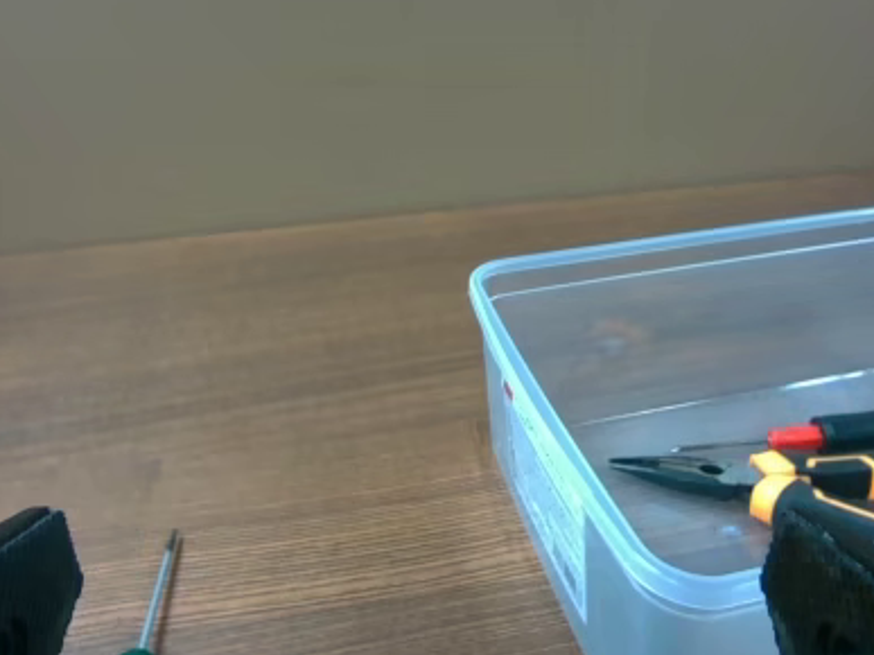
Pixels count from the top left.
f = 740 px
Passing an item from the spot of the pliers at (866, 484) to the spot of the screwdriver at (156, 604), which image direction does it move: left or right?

Left.

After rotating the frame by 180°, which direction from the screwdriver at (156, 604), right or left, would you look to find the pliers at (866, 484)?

Left.

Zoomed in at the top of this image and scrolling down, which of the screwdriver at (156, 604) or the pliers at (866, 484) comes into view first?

The pliers.

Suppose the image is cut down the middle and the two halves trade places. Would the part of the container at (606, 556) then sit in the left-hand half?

Yes.

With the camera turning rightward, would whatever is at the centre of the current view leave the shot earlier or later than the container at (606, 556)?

Earlier.

